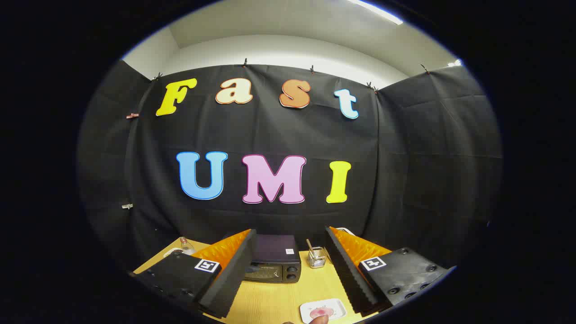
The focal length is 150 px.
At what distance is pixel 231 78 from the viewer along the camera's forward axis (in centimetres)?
85.0

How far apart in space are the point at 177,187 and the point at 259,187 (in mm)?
522

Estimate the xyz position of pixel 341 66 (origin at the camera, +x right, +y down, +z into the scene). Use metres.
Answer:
(0.574, -1.341, 1.232)

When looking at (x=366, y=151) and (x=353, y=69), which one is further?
(x=353, y=69)

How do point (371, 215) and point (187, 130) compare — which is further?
point (371, 215)

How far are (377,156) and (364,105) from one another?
0.550 meters

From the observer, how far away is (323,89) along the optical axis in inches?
40.68

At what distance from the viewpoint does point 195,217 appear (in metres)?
0.699

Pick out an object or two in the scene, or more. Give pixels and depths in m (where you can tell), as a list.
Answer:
- wooden table (269, 302)
- clear glass bottle (185, 246)
- small white plate (322, 310)
- dark toaster oven (275, 263): 0.399 m
- wire holder (317, 257)

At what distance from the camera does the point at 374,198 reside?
1004 mm

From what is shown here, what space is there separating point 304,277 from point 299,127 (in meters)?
0.962

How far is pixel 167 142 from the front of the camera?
0.689 metres

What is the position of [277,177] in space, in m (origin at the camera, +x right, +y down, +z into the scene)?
(-0.080, 0.066, 0.836)

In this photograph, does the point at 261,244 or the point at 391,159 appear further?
the point at 391,159

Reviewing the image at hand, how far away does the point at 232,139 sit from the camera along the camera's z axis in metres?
0.805

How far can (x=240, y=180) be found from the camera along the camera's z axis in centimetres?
78.9

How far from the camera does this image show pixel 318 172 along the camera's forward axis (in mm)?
904

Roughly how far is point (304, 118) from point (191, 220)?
105.0 cm
